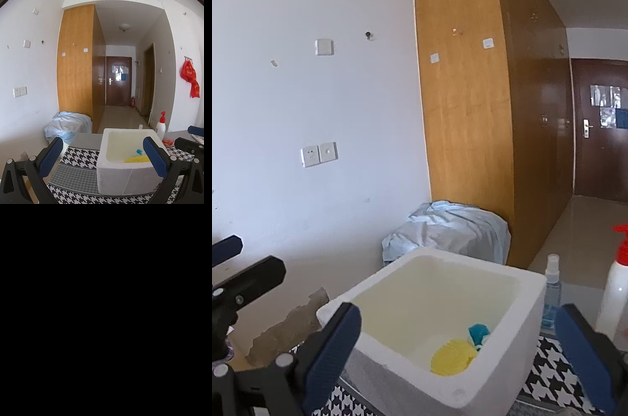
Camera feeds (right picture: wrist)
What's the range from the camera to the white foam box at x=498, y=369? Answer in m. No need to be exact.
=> Estimated at 0.15 m.
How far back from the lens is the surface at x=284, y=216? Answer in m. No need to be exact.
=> The camera is 1.01 m from the surface at x=284, y=216.
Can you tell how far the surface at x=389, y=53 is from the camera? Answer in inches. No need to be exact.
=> Somewhere near 51 in.
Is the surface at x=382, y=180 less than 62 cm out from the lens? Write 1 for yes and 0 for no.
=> 0
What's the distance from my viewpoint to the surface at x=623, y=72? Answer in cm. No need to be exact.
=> 227 cm.
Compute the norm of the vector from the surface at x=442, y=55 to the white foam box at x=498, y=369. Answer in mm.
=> The distance is about 1594 mm.
